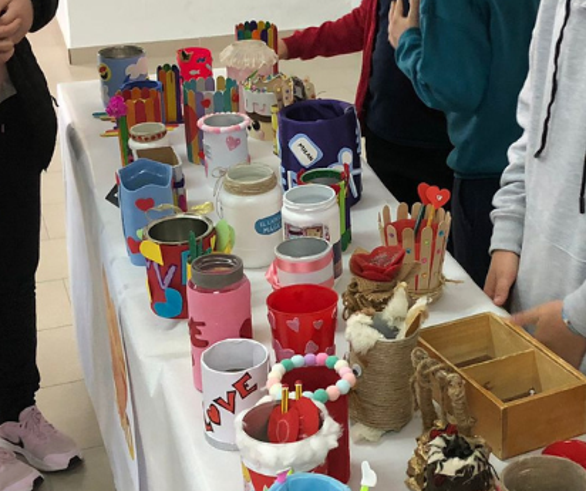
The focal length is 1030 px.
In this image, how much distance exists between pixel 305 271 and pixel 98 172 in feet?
2.52

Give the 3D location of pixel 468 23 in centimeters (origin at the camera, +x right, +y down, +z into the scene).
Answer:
(31, -40, 180)

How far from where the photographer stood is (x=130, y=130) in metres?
1.97

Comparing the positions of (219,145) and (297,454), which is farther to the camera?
(219,145)

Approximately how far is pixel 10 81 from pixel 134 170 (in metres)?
0.54

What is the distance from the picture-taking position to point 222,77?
2.15m

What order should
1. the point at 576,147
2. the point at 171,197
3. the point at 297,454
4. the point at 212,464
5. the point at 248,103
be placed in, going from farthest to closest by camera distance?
the point at 248,103 > the point at 171,197 > the point at 576,147 > the point at 212,464 > the point at 297,454

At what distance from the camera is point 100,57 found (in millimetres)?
2199

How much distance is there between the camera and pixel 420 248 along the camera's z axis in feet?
4.70

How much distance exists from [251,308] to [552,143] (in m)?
0.49

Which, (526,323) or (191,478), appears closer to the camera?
(191,478)

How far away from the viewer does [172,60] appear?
567cm

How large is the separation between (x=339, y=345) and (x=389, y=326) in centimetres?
16

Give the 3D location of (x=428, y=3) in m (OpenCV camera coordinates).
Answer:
(0.24, -0.44, 1.82)

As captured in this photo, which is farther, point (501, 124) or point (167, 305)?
point (501, 124)

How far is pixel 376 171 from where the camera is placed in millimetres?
2323

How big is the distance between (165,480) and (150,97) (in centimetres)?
90

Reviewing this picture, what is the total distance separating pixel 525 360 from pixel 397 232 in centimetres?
32

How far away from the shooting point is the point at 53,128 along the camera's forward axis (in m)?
2.14

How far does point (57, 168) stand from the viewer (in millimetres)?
4339

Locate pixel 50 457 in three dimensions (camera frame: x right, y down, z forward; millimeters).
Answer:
(-532, 467, 2419)

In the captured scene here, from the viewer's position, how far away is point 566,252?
1437 mm

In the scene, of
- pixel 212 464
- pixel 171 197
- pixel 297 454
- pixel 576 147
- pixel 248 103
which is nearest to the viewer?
pixel 297 454
